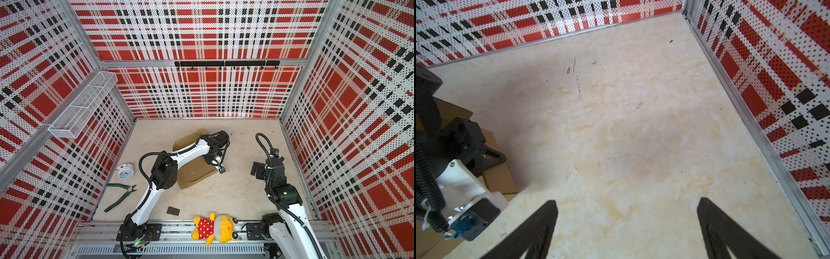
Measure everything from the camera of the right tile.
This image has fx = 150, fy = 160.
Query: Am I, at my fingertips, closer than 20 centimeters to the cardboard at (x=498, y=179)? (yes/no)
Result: no
